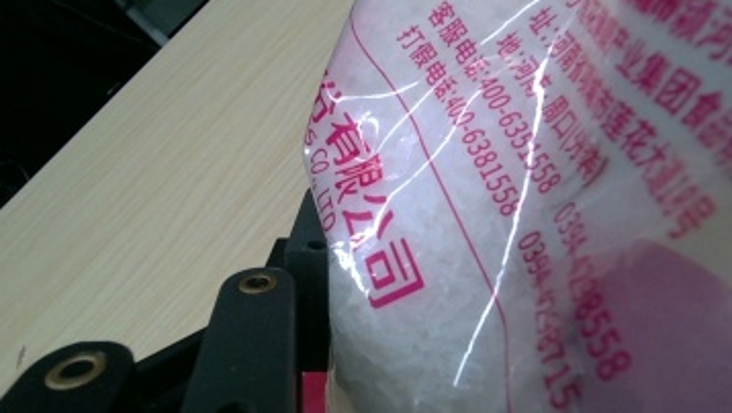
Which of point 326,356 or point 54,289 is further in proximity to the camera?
point 54,289

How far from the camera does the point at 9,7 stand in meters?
1.25

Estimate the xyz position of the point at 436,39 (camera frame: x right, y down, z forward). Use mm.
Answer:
(14, -33, 88)

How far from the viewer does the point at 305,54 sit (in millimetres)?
315

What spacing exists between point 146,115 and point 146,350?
0.23 m

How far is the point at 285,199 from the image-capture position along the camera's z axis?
247 millimetres

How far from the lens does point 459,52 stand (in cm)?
8.6

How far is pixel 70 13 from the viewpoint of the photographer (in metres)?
1.34

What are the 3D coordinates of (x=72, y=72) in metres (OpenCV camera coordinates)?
(-0.897, -0.410, 1.382)

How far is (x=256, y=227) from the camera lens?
0.25 meters

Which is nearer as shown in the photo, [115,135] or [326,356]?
[326,356]

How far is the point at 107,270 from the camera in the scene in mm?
294

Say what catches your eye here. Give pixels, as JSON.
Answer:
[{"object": "bag", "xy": [520, 176]}]

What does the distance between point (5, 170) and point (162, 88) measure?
1515 millimetres

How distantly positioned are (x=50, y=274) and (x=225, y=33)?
23.9 centimetres

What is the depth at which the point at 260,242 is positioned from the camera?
0.24 metres

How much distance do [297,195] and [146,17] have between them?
1.46 metres

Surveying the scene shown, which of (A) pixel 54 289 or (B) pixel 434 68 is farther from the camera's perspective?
(A) pixel 54 289
